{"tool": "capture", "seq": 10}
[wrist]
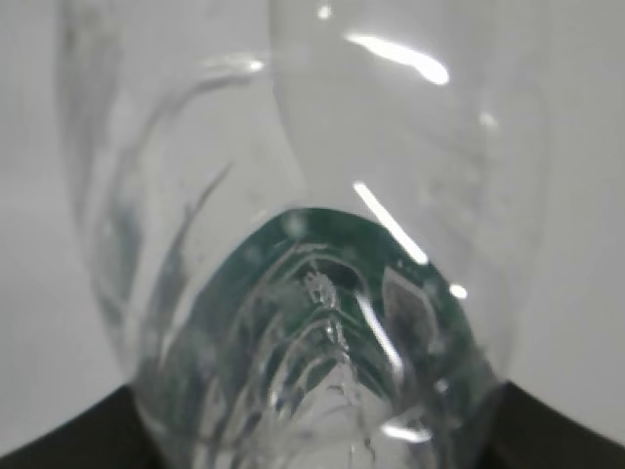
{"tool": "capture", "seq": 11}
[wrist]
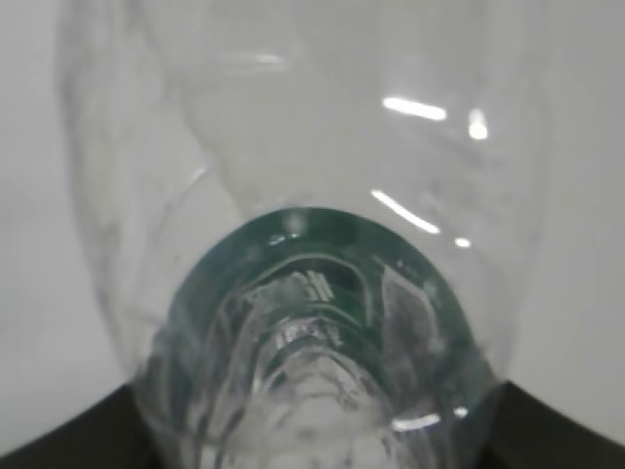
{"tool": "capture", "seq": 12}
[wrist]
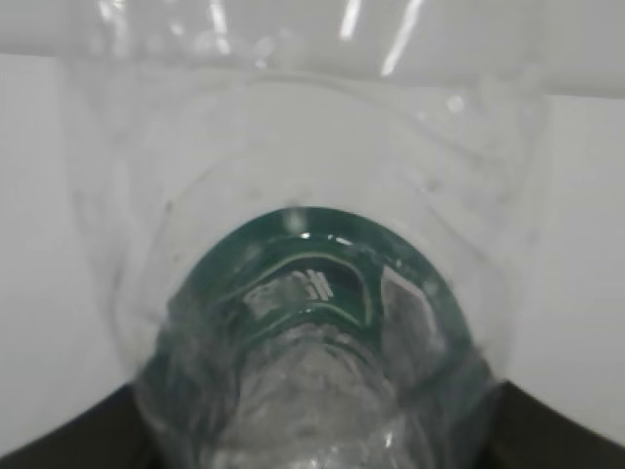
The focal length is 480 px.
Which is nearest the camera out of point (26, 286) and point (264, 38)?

point (26, 286)

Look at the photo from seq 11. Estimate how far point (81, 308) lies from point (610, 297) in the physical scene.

402 millimetres

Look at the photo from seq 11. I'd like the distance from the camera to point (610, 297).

382 millimetres

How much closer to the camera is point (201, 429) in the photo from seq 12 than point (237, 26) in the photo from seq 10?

269 millimetres

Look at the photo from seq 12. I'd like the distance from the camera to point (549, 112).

334 millimetres

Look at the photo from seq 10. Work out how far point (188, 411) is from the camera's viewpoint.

82 millimetres

